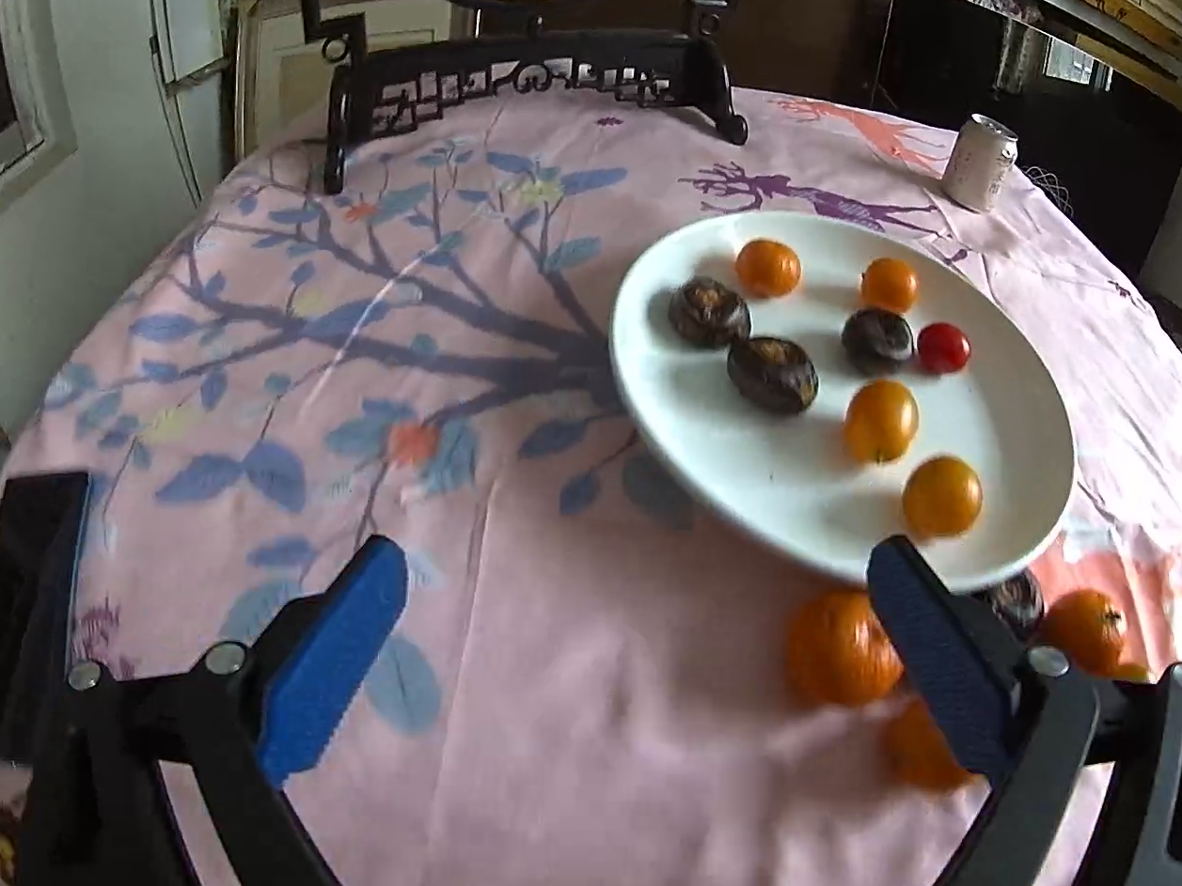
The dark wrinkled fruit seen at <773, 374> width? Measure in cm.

4.3

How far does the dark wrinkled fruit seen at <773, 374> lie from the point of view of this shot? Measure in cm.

25.6

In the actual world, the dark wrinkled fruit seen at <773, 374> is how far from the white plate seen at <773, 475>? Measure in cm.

4.6

